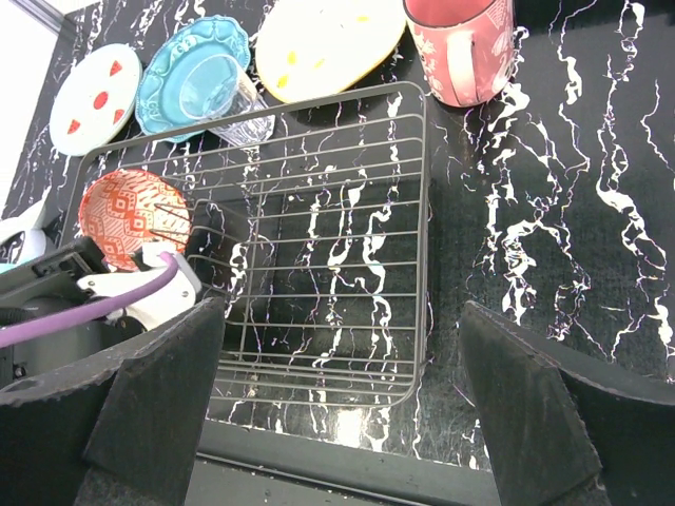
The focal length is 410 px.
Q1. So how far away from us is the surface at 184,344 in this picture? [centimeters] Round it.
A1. Its depth is about 11cm.

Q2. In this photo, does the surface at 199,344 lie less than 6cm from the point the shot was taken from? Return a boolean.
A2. False

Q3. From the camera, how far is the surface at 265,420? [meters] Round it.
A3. That's 0.43m.

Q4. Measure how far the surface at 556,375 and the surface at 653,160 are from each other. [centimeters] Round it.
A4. Around 36cm, point to point.

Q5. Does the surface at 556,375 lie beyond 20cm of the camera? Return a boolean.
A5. False

